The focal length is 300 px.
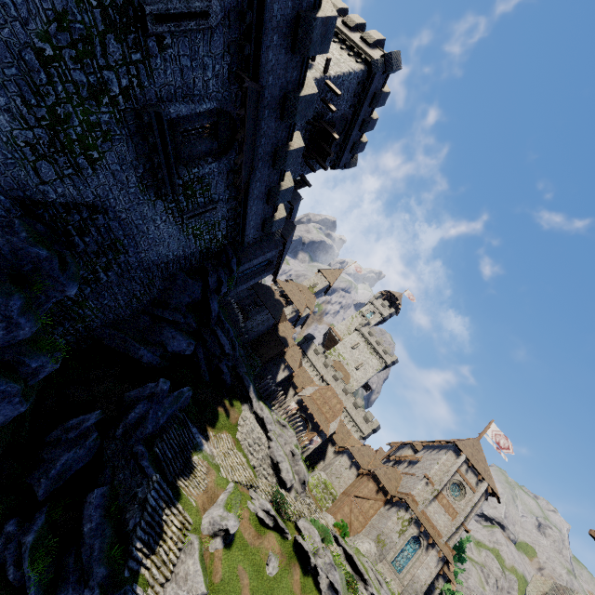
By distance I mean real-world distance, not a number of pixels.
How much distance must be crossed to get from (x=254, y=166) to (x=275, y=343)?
25.4 m

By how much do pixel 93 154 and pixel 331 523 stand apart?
120ft

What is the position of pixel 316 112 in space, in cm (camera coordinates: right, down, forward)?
(161, -1567, 2514)

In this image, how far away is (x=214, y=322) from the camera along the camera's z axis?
2567 cm

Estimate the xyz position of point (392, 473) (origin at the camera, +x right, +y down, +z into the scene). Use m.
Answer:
(11.37, 21.02, 35.50)

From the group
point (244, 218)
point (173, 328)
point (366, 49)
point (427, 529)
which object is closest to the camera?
point (244, 218)

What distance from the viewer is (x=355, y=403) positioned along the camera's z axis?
54.7 m

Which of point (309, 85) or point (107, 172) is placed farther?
point (309, 85)

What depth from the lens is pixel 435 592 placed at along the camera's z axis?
30500 mm

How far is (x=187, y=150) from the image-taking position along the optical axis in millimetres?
14414

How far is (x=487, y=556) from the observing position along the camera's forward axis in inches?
2830

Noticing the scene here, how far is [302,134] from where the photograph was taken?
26.3 metres

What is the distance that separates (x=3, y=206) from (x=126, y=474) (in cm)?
1369

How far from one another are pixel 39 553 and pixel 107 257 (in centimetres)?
1269

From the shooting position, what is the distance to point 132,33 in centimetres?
941

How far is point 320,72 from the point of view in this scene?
2281cm

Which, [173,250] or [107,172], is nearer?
[107,172]

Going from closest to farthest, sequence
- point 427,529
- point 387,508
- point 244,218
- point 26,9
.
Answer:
point 26,9, point 244,218, point 427,529, point 387,508

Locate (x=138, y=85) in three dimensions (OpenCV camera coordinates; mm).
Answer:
(-5703, -7565, 10641)

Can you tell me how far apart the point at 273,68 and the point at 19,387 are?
1675 centimetres

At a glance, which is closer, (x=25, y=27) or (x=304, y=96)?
(x=25, y=27)

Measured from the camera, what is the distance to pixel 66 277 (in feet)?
40.8

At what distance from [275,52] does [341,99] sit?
52.3 ft
